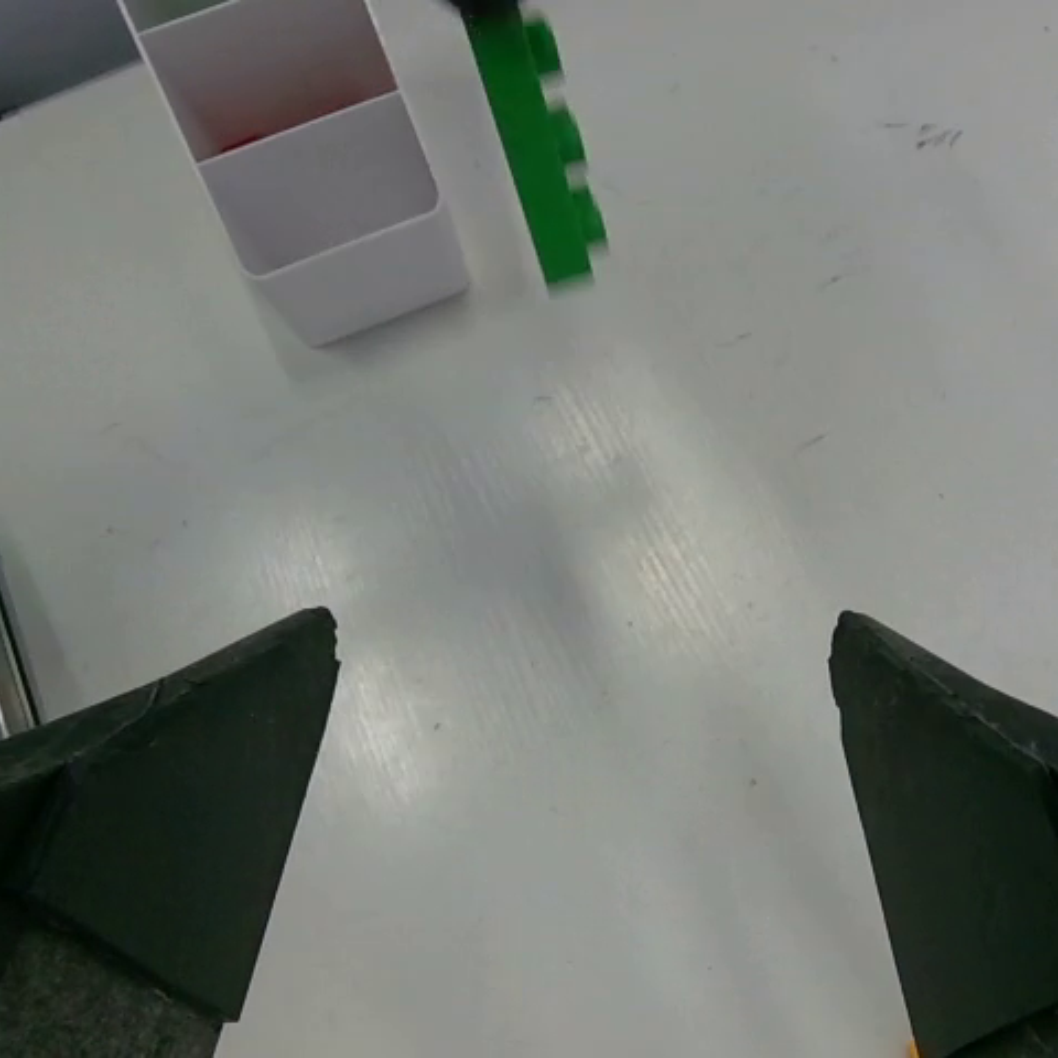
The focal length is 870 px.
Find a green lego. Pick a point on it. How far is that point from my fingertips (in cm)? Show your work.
Where the fingertips would meet: at (579, 632), depth ≈ 14.9 cm
Green lego: at (516, 54), depth ≈ 14.7 cm
Ahead = object depth - fingertip depth = 14.7 - 14.9 = -0.2 cm
Right of the fingertips ≈ -1.1 cm
Down from the fingertips ≈ -9.9 cm
Total distance = sqrt(ahead^2 + right^2 + down^2) = sqrt((-0.2)^2 + (-1.1)^2 + (-9.9)^2) = 10.0 cm
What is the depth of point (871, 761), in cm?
12.4
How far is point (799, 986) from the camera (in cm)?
35.6
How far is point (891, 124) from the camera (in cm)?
46.2
